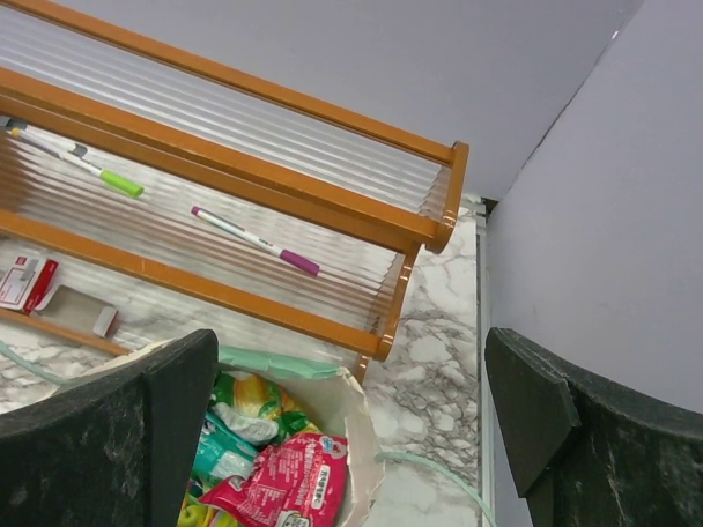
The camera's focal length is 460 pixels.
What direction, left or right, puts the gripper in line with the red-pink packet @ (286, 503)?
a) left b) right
a
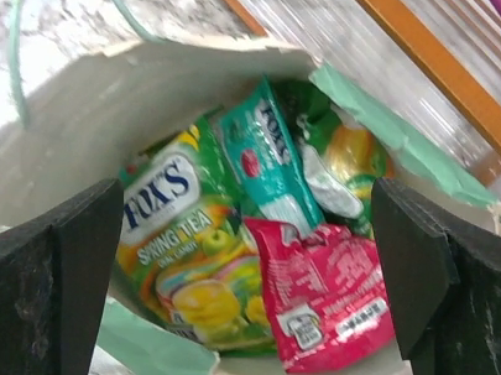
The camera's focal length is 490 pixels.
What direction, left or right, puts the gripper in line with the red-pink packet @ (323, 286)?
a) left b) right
b
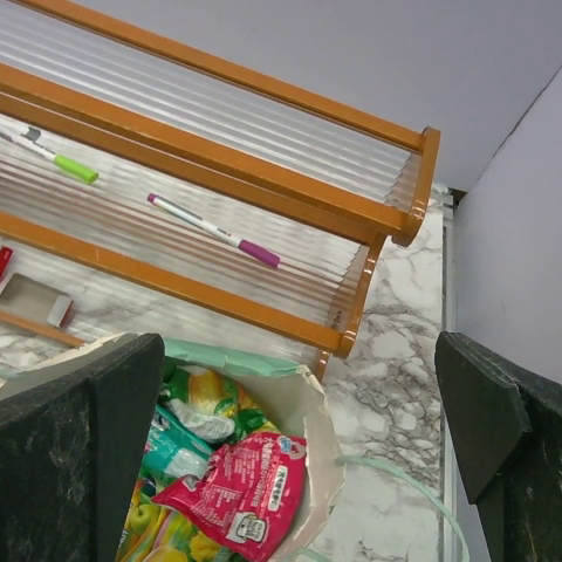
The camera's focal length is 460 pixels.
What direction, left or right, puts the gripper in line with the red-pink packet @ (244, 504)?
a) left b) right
a
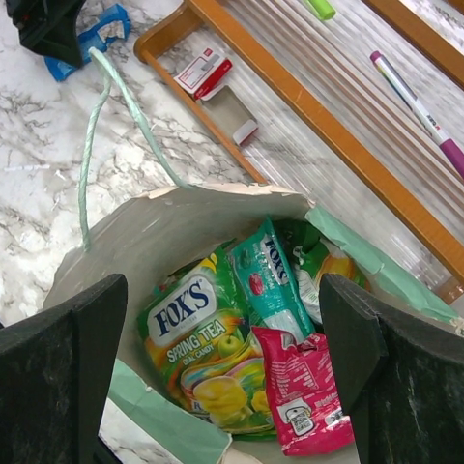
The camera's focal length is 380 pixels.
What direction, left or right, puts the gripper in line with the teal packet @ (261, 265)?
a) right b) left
a
